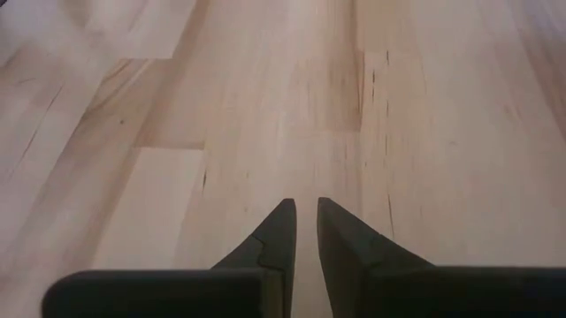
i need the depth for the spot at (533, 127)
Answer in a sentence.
The image puts the spot at (533, 127) at a depth of 162 millimetres.
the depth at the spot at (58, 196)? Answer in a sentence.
The range from the camera to the spot at (58, 196) is 162 millimetres.
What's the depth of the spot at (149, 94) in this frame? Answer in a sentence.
The spot at (149, 94) has a depth from the camera of 197 millimetres.
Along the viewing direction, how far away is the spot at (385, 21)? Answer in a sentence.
The estimated depth of the spot at (385, 21) from the camera is 219 millimetres.
